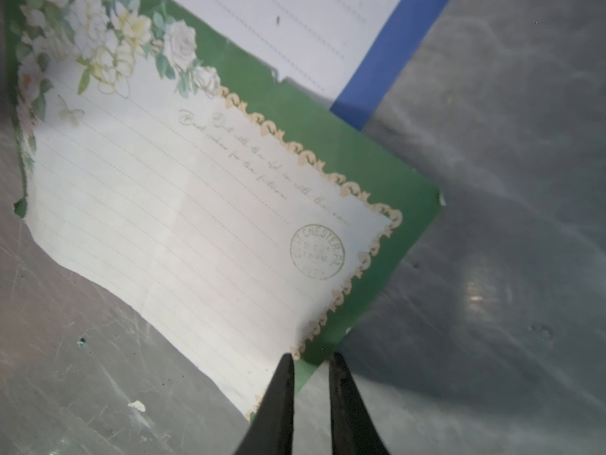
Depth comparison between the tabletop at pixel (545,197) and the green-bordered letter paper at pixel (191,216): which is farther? green-bordered letter paper
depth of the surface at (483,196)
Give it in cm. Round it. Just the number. 7
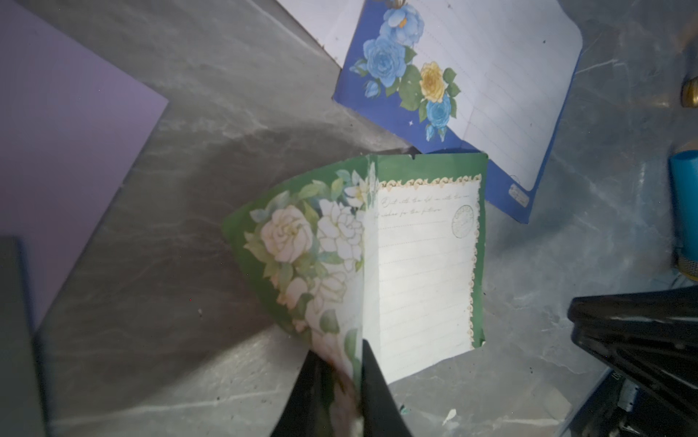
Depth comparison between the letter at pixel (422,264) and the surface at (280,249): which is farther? letter at pixel (422,264)
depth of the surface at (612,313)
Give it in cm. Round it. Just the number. 13
